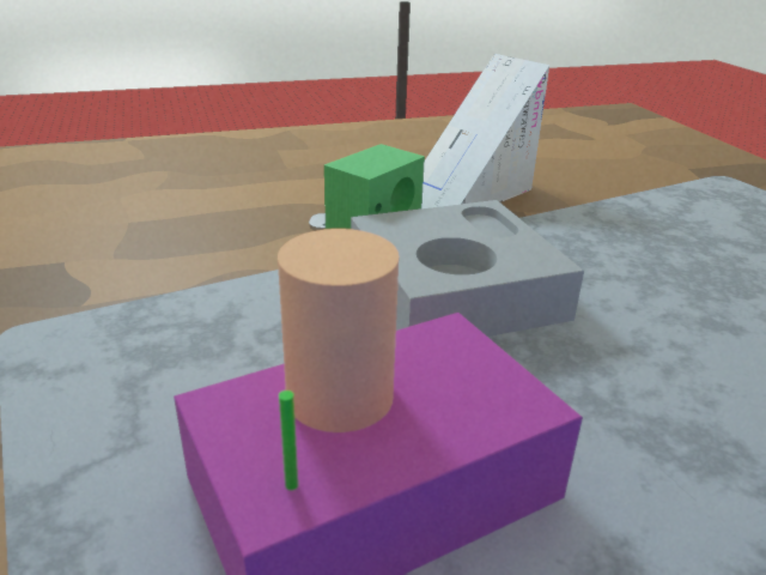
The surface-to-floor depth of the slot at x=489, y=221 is 0.6cm.
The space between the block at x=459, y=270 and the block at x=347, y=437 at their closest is 3.5cm.
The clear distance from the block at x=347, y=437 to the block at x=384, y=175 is 15.0cm.
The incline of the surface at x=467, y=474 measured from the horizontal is 90 deg.
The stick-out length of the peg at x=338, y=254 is 6.4cm.
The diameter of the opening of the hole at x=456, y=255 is 4.9cm.
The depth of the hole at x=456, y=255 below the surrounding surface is 1.9cm.
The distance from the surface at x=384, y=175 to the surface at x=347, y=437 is 24.6cm.
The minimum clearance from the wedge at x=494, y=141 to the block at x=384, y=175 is 2.6cm.
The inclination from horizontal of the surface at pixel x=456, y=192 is 44 deg.
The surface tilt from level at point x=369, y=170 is 0 deg.
